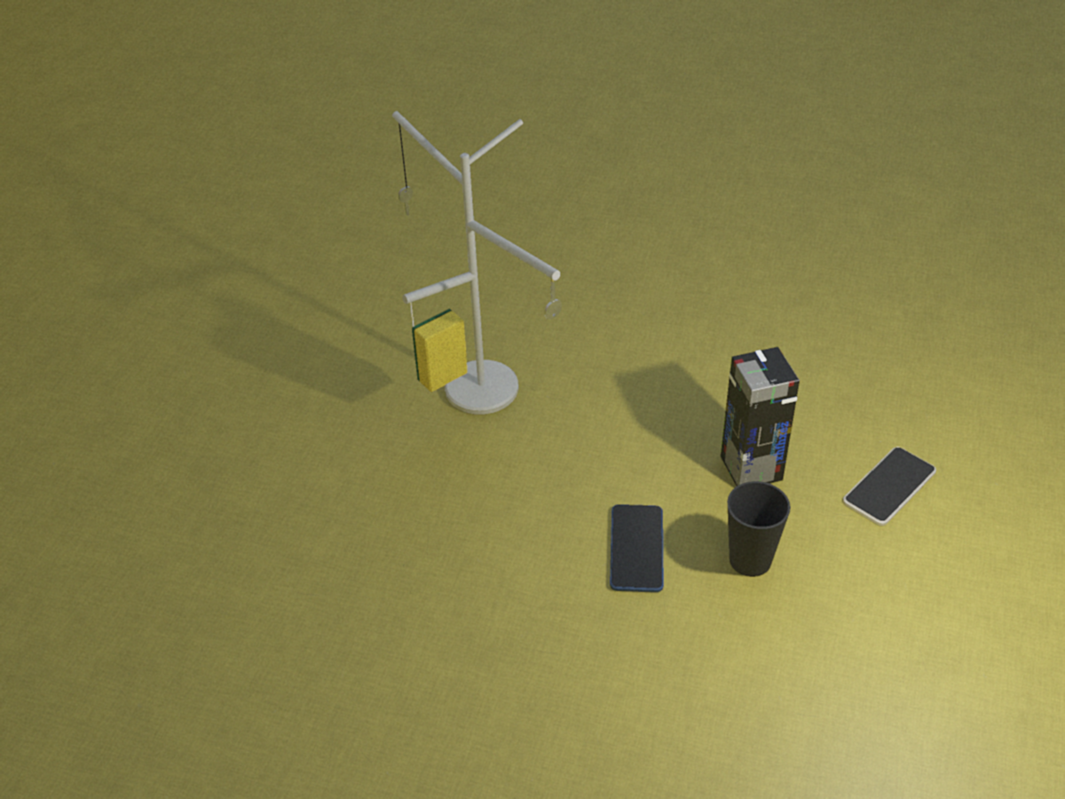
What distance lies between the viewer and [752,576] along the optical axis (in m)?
1.672

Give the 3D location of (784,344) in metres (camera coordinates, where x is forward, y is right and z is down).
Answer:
(1.997, 0.397, -0.086)

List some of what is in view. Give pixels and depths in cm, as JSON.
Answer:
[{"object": "phone", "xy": [636, 549], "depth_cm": 170.1}, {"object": "sponge", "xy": [439, 350], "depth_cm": 177.1}]

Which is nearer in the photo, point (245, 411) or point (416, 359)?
point (416, 359)

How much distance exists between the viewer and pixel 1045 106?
2473 millimetres

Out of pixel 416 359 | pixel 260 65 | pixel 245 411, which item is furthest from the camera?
pixel 260 65

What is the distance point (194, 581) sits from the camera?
169.2 centimetres

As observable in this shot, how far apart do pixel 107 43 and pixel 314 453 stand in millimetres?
1367

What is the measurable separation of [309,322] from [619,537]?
2.200 feet

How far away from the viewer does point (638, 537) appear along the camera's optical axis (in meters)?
1.715

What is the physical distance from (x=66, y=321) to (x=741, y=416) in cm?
112.1

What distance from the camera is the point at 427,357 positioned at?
176.5 centimetres

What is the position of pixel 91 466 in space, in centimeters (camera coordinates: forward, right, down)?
(184.7, -64.1, 9.7)

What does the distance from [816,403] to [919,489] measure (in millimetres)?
211

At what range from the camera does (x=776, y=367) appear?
1673 mm

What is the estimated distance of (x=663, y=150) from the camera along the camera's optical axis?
2.396 m

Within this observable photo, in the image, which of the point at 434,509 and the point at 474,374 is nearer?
the point at 434,509

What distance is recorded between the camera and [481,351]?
6.168 ft
